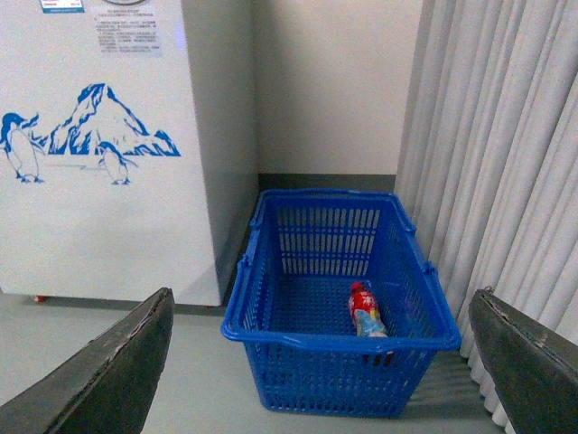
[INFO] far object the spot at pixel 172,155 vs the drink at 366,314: The drink at 366,314
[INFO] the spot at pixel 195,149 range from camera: 59.7 cm
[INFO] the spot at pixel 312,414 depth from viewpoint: 65.8 cm
